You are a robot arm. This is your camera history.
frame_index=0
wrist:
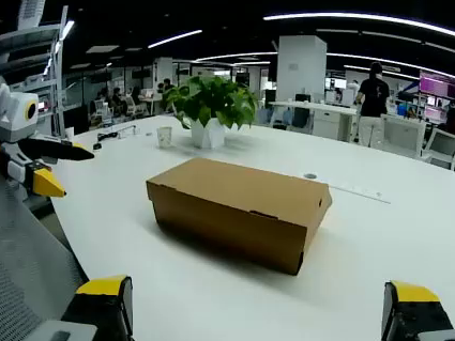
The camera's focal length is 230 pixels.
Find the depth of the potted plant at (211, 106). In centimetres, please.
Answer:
81.8 cm
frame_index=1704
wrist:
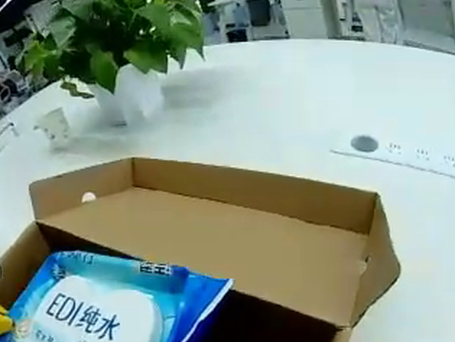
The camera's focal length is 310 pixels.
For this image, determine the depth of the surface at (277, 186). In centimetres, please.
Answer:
30.4 cm
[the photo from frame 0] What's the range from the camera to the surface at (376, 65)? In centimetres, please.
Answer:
222.9 cm
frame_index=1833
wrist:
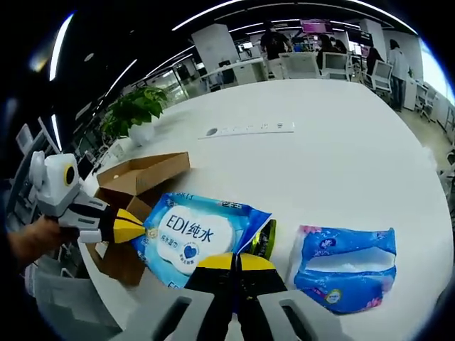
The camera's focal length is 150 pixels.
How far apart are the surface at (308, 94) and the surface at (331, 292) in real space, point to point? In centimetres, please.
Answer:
63.2 cm
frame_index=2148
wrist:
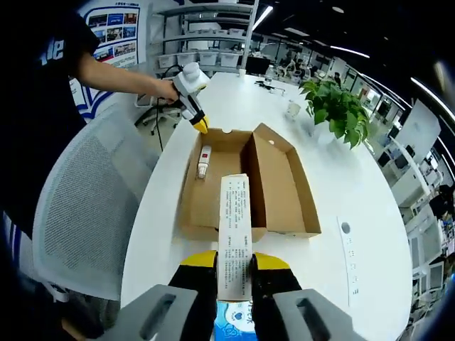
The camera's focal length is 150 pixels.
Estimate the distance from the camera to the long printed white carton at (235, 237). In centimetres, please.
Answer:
11.5 cm
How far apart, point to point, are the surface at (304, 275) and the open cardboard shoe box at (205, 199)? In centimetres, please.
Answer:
31.0 cm
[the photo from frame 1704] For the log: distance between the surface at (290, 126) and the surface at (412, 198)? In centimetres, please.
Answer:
22.2 cm
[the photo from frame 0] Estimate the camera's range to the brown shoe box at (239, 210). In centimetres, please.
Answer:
30.5 cm
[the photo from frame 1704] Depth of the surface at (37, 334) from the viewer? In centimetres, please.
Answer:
14.2 cm
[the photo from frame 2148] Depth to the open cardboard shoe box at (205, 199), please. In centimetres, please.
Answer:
36.7 cm
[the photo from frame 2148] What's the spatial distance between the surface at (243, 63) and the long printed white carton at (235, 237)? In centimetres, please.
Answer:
218.6 cm
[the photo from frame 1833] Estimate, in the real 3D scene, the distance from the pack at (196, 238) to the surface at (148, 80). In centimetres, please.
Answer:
654.1 cm
